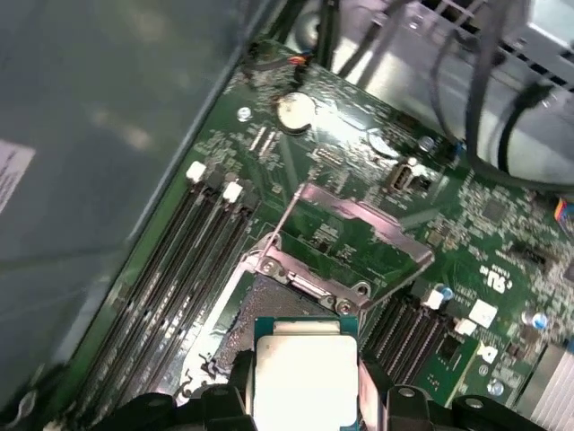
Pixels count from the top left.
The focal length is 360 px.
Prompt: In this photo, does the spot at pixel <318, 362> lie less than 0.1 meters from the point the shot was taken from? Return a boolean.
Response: false

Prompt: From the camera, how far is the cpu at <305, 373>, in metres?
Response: 0.148 meters

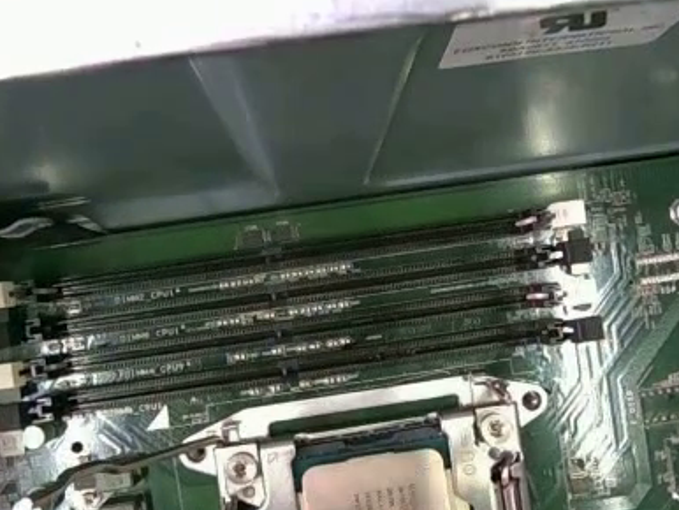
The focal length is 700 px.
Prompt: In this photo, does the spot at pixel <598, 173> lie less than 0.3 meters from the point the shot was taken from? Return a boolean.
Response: true

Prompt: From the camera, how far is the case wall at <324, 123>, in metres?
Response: 0.118 meters

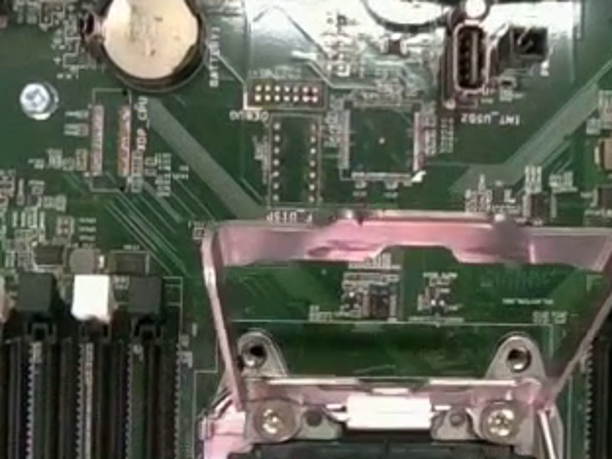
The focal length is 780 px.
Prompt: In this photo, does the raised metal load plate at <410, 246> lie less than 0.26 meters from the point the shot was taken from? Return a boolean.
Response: true

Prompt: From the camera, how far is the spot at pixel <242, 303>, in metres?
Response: 0.165 meters

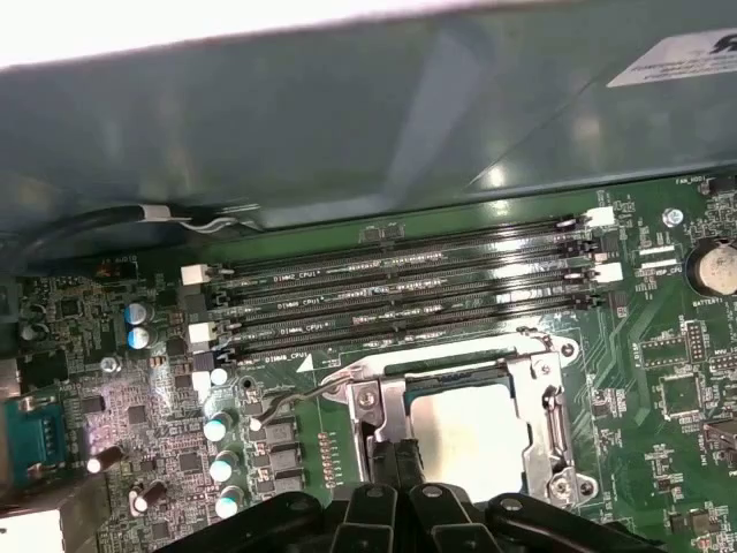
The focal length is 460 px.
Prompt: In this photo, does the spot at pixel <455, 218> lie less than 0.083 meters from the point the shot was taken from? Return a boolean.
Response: false

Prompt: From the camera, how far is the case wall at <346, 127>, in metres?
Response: 0.086 meters

